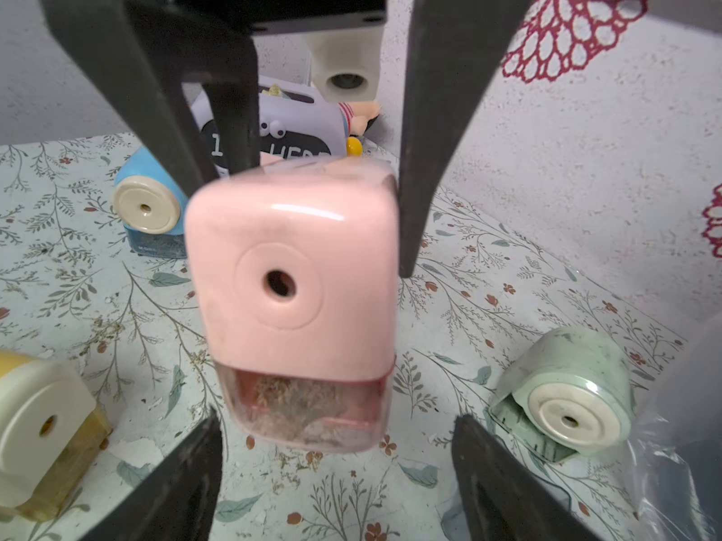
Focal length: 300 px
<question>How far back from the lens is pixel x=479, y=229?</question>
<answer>Somewhere near 18.9 in.</answer>
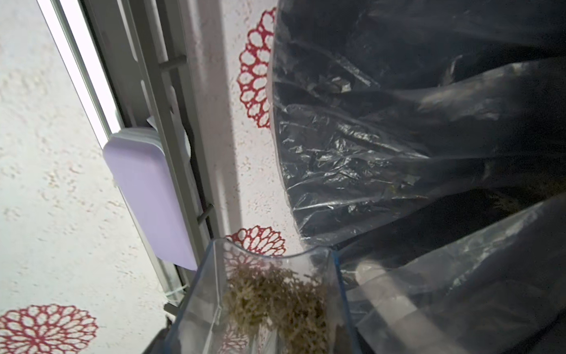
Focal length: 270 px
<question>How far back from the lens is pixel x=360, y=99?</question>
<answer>Somewhere near 7.5 in.</answer>
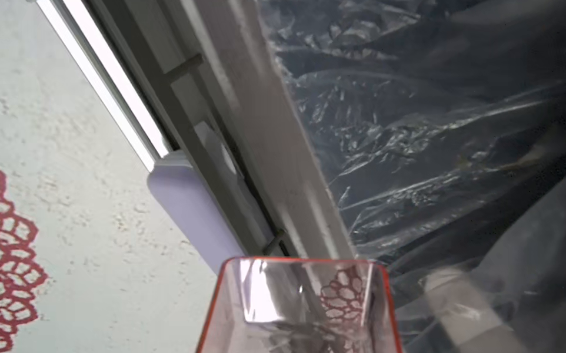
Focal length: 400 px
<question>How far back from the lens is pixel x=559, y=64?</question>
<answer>Somewhere near 6.3 in.</answer>
